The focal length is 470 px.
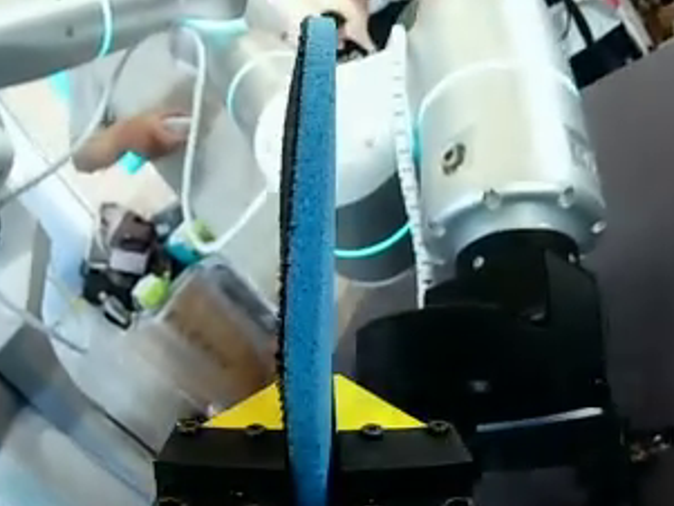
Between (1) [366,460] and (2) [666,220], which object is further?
(2) [666,220]

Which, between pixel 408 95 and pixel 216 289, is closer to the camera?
pixel 408 95

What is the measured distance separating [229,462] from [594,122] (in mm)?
571

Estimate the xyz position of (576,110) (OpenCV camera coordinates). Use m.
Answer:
(0.125, -0.070, 0.213)

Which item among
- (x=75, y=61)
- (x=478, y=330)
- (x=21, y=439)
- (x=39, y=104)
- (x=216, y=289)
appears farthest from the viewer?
(x=39, y=104)

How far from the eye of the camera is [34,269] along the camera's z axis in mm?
536

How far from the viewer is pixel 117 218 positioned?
7.246 ft

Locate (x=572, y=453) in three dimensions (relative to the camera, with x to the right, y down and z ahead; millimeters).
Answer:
(88, 77, 150)

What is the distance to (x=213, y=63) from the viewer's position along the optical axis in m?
0.52

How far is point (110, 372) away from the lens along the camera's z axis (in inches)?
87.44

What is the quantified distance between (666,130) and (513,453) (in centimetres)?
39.3

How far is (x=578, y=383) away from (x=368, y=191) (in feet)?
0.58

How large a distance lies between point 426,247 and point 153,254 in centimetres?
209.3

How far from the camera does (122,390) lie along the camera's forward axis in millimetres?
2232

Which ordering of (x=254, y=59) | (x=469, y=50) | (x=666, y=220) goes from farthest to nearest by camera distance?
(x=254, y=59) → (x=666, y=220) → (x=469, y=50)

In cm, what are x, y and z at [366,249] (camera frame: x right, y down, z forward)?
(2.1, -0.2, 33.4)

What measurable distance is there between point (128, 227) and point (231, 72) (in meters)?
1.91

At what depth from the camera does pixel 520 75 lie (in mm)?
214

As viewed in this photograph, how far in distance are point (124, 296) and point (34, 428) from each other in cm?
172.6

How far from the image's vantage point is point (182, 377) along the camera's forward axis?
84.80 inches

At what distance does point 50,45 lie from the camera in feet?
1.17

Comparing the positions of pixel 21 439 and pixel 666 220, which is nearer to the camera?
pixel 666 220

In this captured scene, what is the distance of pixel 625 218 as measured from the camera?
35.4 centimetres
